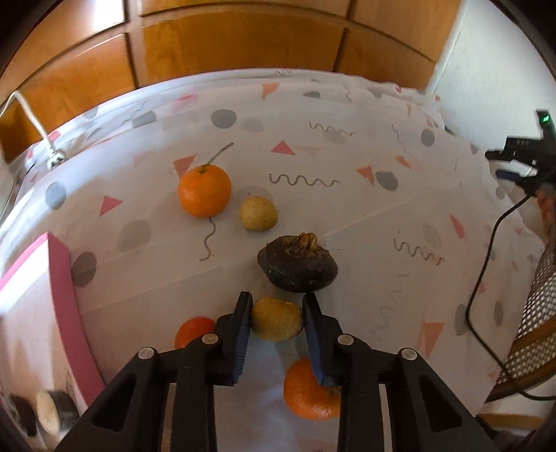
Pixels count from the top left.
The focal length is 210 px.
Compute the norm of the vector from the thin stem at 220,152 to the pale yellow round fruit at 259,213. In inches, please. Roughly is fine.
Approximately 4 inches.
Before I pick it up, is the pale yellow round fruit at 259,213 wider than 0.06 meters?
No.
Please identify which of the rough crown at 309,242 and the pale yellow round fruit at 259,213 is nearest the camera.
The rough crown.
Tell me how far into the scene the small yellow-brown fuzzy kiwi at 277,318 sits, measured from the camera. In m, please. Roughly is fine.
Approximately 0.10 meters.
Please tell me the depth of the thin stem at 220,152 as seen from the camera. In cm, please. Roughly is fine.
Approximately 20 centimeters.
